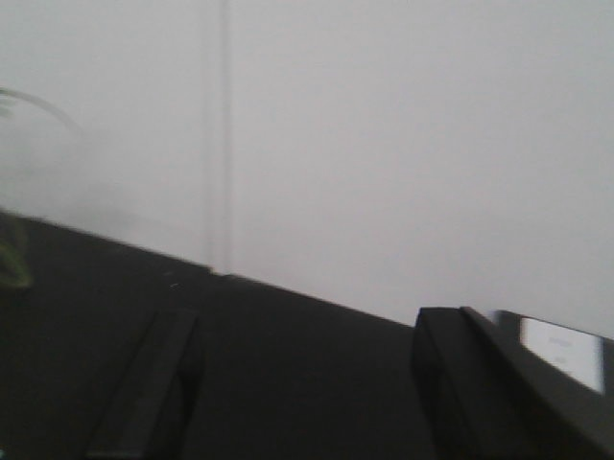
- Depth estimate for the surface at [38, 33], please.
Options: 297.3 cm | 81.2 cm | 192.8 cm | 125.1 cm
- 81.2 cm
- What's the camera depth reading for the surface at [568, 216]?
Options: 116.1 cm | 16.5 cm | 31.6 cm | 60.5 cm
- 60.5 cm
- What is the direct line distance between the surface at [458, 214] and the surface at [306, 211]?
Options: 22.6 cm | 47.5 cm | 10.7 cm
- 22.6 cm
